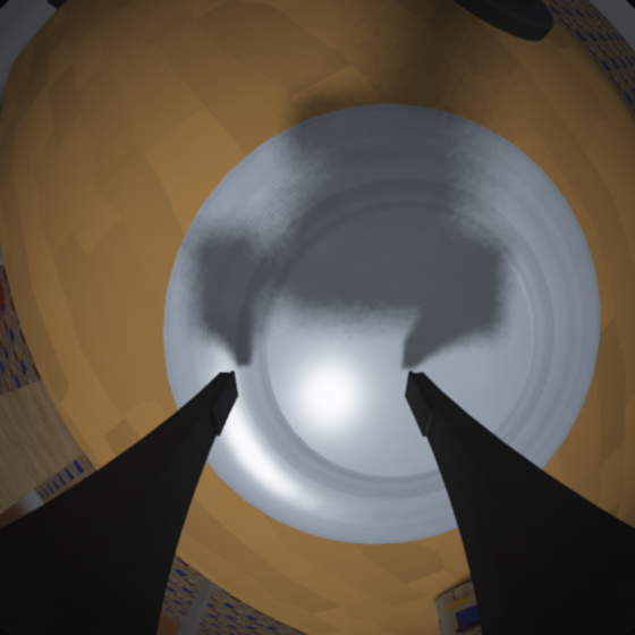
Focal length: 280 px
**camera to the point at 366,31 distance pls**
95 mm.

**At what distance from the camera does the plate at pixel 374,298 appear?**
113 mm.

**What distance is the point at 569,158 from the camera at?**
94 mm.

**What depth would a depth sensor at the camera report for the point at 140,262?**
124 mm.

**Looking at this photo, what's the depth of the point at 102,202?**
122 mm.

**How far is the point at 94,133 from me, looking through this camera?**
116 mm.

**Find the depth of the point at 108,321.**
131 mm.

